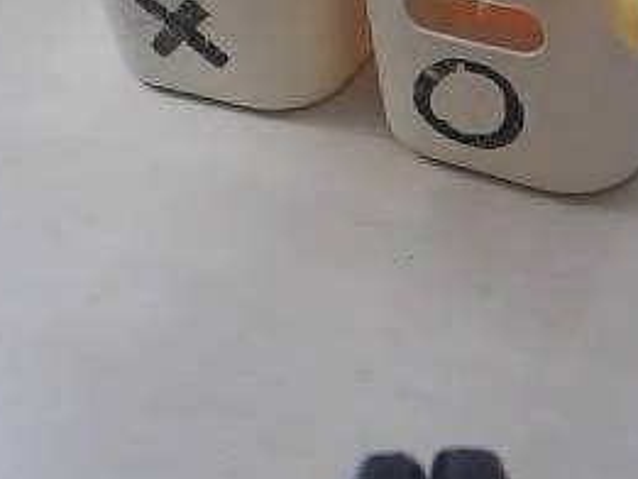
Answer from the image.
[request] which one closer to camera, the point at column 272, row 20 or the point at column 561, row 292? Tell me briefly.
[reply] The point at column 561, row 292, I think.
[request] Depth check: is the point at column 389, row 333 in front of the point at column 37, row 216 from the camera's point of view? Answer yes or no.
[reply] Yes.
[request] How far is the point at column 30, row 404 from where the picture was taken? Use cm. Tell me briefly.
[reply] Maybe 57.8 centimeters.
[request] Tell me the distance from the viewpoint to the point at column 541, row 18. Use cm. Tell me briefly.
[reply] Maybe 55.9 centimeters.
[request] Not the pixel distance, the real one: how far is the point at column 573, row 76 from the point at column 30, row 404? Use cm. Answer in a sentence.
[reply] I get 30.1 centimeters.
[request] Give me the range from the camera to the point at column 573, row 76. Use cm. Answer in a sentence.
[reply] The camera is 57.8 centimeters from the point at column 573, row 76.
